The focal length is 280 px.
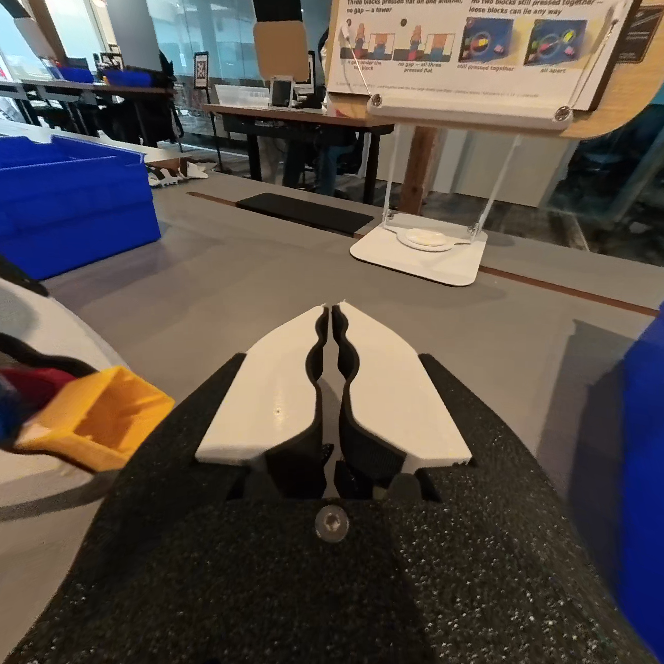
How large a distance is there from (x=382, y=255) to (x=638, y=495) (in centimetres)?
31.7

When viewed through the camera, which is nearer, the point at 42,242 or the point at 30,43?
the point at 42,242

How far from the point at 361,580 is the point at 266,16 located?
7.478ft

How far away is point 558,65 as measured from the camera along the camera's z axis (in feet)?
0.908

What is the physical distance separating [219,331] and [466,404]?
22.6 centimetres

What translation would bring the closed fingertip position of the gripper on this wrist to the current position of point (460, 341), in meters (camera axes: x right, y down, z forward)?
(0.120, 0.020, 0.117)

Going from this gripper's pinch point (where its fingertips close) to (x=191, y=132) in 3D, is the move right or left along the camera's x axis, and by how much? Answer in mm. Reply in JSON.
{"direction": "left", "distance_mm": 2467}

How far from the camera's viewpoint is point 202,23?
146.65 inches

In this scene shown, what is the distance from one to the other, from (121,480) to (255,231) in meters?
0.430

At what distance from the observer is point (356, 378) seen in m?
0.083

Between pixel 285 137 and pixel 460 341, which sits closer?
pixel 460 341

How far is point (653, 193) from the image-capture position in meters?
2.101

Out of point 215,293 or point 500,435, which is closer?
point 500,435

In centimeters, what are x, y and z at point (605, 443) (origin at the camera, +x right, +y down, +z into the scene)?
(18.3, 7.5, 18.6)

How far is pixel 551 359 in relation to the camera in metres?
0.247

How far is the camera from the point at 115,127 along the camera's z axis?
109.60 inches

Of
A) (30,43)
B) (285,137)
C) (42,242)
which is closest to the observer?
(42,242)

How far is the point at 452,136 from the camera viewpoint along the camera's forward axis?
2.984 metres

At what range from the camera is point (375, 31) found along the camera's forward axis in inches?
12.30

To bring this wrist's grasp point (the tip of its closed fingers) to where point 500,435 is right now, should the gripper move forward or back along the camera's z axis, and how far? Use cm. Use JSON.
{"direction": "back", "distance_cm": 7.5}

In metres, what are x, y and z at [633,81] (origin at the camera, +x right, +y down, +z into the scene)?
(0.289, -0.240, 0.267)

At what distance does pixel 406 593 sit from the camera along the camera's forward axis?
4.1 centimetres

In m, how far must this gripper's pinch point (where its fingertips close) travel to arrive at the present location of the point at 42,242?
0.335

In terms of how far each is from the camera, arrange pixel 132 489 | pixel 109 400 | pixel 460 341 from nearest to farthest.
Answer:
pixel 132 489 < pixel 109 400 < pixel 460 341

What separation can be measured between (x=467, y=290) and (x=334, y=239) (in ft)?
0.670

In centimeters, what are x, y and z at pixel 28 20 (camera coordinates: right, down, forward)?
(-235.4, -241.0, 215.8)

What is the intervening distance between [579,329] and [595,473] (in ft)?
0.558
